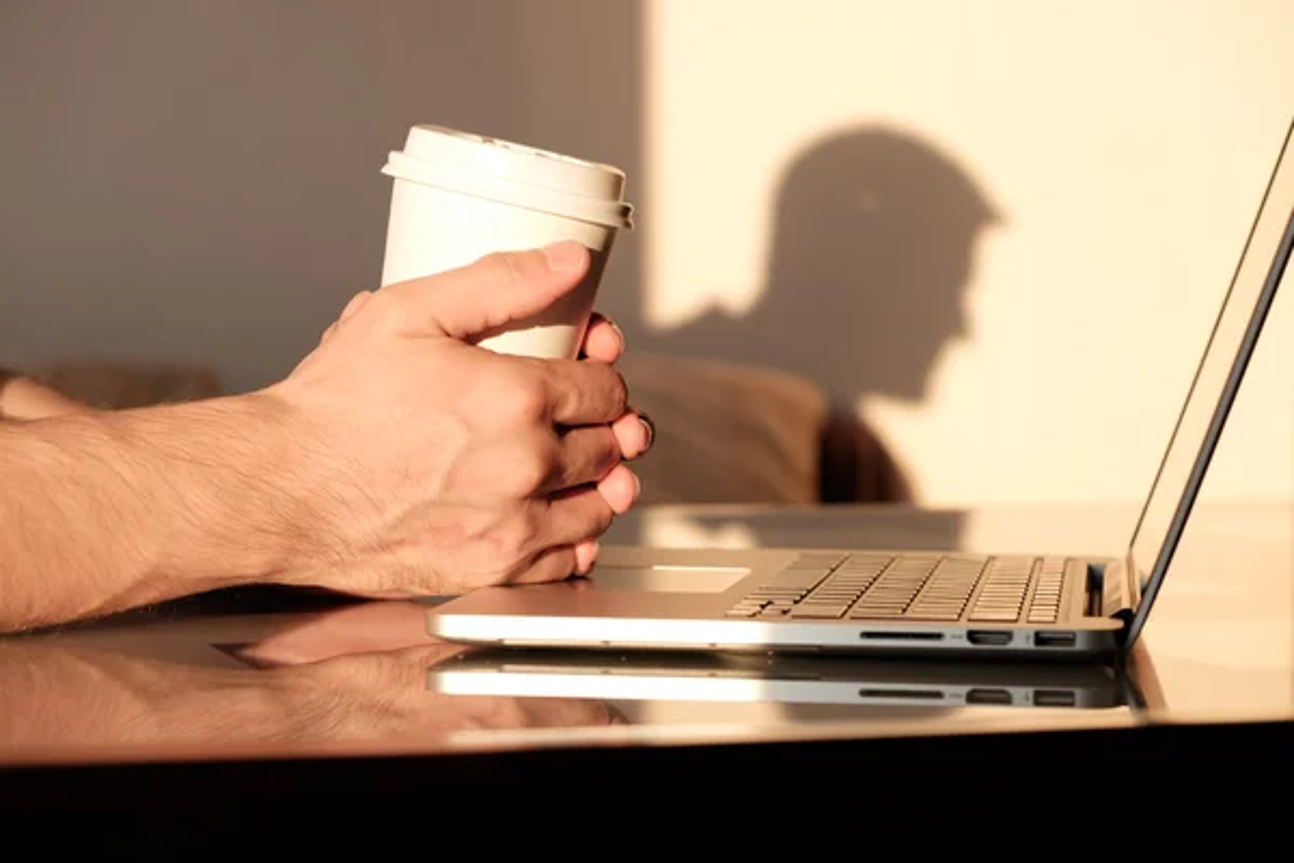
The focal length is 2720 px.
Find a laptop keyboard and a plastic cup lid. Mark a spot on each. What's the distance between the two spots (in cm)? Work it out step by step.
Laptop keyboard: pixel (913, 587), depth ≈ 95.7 cm
Plastic cup lid: pixel (512, 175), depth ≈ 96.1 cm
Gap across the image ≈ 20.3 cm
Depth gap = 96.1 - 95.7 = 0.4 cm
Straight-line distance = √(gap across the image² + depth gap²) = √(20.3² + 0.4²) = 20.3 cm
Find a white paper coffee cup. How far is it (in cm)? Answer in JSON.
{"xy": [499, 218], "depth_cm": 97.4}
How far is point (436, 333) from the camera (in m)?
0.986
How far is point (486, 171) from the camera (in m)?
0.961
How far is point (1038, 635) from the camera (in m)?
0.844
